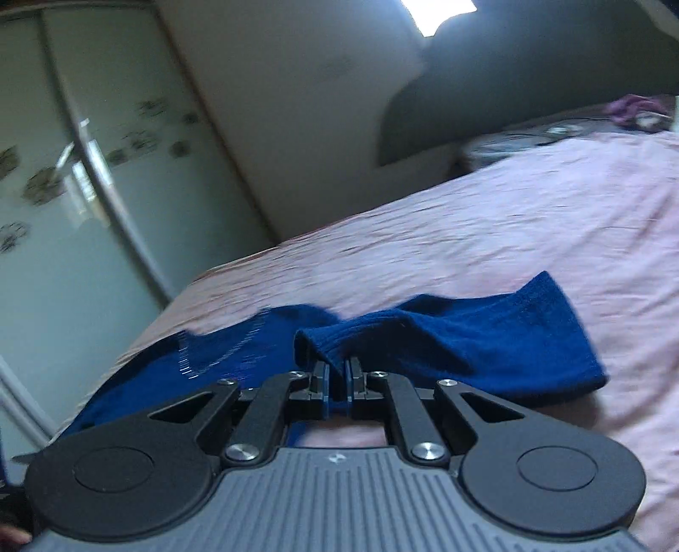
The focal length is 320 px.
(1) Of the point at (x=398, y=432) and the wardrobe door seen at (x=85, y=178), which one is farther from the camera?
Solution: The wardrobe door seen at (x=85, y=178).
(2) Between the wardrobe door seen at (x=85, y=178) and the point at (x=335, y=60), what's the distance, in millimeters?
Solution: 1194 millimeters.
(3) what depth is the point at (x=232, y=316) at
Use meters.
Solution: 0.562 meters.
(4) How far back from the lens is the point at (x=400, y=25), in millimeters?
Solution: 1045 millimeters.
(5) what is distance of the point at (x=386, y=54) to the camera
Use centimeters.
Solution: 114.3 centimeters.
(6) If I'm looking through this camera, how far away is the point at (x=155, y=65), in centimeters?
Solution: 117.2 centimeters.
